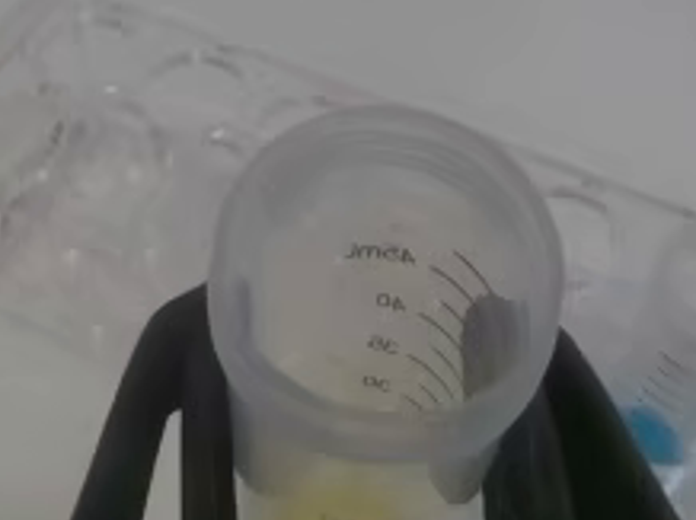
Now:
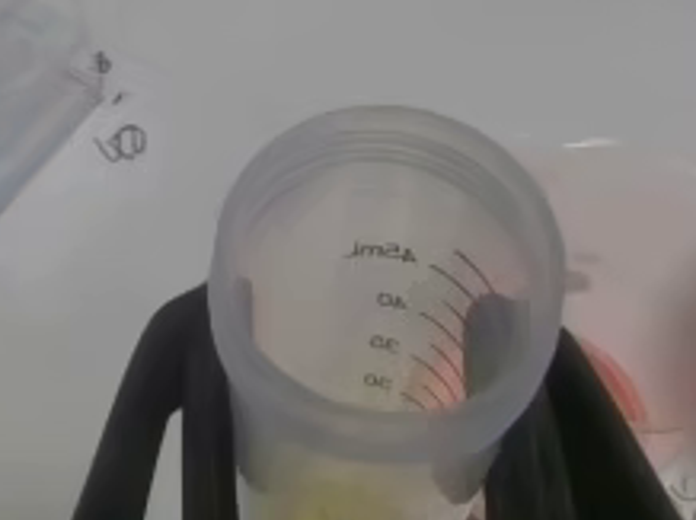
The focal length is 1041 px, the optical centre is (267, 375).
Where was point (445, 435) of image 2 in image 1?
moved
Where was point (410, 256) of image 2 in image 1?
moved
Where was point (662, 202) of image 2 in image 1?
out of view
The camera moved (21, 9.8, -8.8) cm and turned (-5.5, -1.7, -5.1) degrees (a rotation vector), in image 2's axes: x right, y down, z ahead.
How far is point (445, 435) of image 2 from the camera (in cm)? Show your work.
Same point in image 1: it moved, so can't triangulate
Depth ≈ 9.4 cm
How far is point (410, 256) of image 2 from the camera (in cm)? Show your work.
Same point in image 1: it moved, so can't triangulate
Depth ≈ 11.8 cm
